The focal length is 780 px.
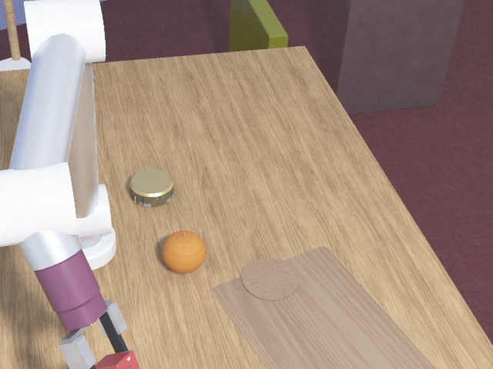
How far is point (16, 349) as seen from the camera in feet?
4.010

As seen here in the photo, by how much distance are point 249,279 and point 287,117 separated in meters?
0.520

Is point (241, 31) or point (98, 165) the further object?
point (241, 31)

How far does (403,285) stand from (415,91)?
199.8cm

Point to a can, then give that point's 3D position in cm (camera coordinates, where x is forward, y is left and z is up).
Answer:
(151, 187), at (148.9, 18.3, -0.7)

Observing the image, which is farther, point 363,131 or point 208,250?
point 363,131

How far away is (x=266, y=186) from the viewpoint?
5.145ft

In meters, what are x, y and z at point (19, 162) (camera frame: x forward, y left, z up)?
(0.898, 0.263, 0.025)

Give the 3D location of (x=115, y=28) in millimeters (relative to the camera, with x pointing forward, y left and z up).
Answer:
(3685, 624, 745)

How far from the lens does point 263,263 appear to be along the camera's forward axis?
4.574ft

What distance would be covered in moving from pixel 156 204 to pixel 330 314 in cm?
40.4

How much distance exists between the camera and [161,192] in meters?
1.481

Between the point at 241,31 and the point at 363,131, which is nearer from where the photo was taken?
the point at 241,31

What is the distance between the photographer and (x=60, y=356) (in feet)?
3.993

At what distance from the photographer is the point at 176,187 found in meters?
1.550

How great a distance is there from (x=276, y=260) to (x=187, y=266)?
17.0 cm

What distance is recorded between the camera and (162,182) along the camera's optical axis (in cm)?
150.4

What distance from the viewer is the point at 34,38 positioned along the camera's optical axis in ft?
3.207
